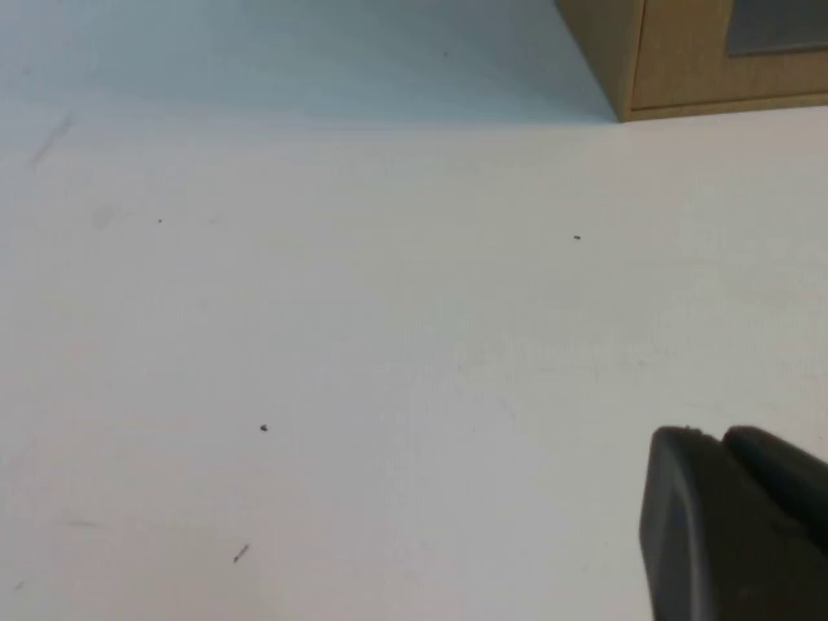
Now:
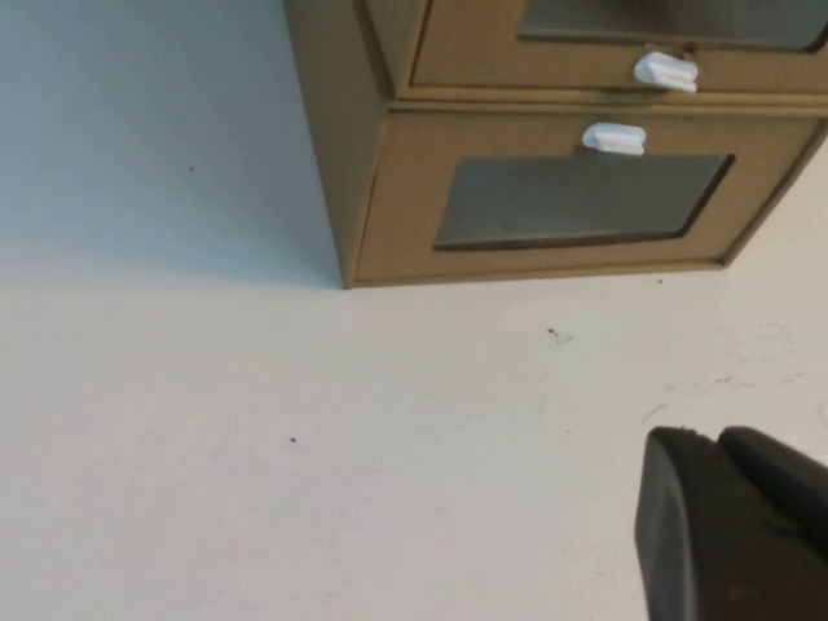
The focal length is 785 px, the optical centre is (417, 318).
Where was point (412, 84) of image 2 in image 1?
out of view
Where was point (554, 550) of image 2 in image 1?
out of view
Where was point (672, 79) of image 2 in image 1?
out of view
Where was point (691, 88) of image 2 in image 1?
out of view
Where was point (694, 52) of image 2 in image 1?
out of view
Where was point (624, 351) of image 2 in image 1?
out of view
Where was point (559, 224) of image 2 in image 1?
out of view
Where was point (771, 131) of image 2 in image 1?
out of view
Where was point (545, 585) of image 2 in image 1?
out of view
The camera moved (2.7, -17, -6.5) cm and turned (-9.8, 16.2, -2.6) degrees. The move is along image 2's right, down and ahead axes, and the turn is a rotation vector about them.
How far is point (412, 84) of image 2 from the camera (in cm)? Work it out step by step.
Match in image 1: out of view, so can't triangulate
Depth ≈ 30.7 cm
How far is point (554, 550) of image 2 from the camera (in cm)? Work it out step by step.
Match in image 1: out of view, so can't triangulate
Depth ≈ 34.7 cm
